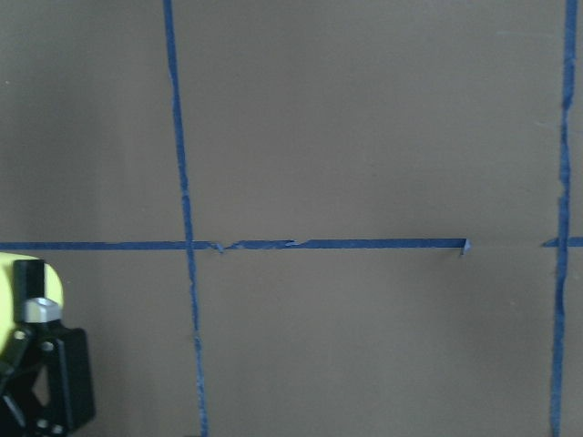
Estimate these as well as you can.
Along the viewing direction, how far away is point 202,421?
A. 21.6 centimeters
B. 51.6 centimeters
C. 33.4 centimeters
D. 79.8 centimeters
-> B
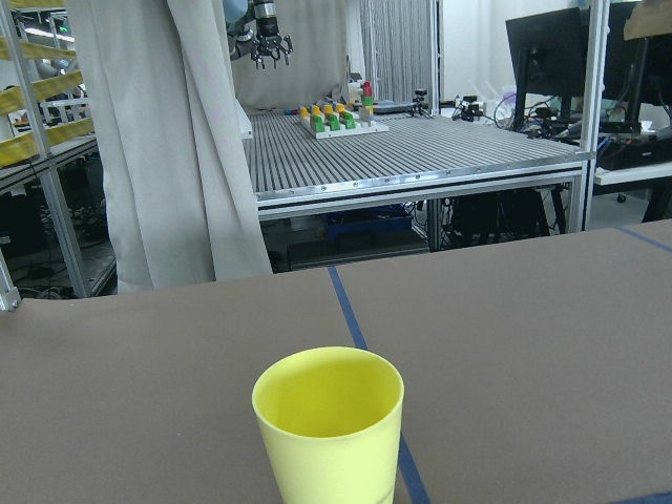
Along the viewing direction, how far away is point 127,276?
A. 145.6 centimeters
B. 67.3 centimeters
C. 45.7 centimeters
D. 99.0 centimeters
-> D
